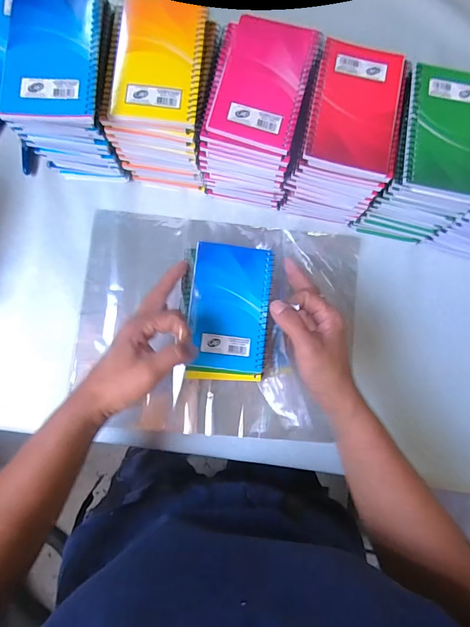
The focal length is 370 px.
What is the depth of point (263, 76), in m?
0.353
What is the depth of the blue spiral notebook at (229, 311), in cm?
38.8
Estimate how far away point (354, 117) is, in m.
0.352
